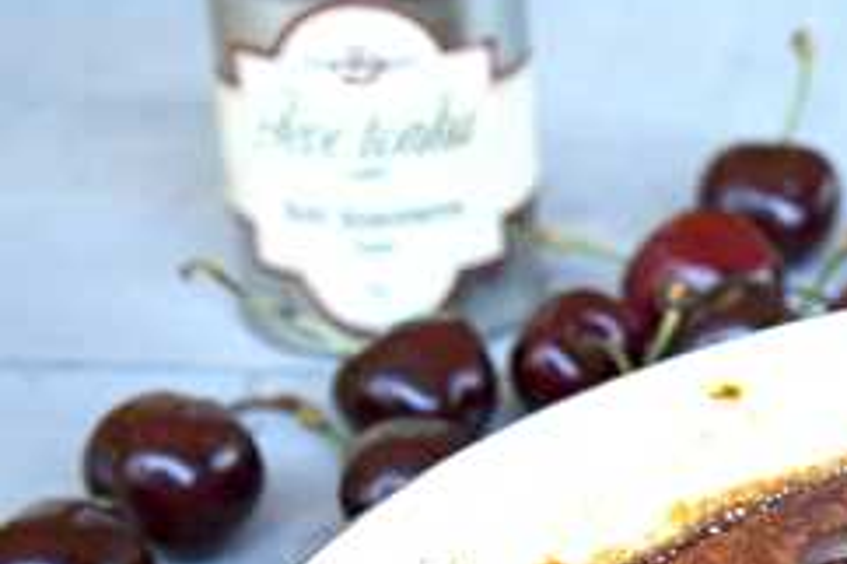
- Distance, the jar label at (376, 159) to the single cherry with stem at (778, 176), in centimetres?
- approximately 8.0 centimetres
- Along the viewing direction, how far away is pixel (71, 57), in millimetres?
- approximately 730 millimetres
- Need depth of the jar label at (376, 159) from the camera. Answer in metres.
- approximately 0.594 metres
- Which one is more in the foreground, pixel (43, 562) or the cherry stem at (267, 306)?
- pixel (43, 562)
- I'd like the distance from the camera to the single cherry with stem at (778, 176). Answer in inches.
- approximately 25.4 inches
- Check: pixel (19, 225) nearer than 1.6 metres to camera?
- yes
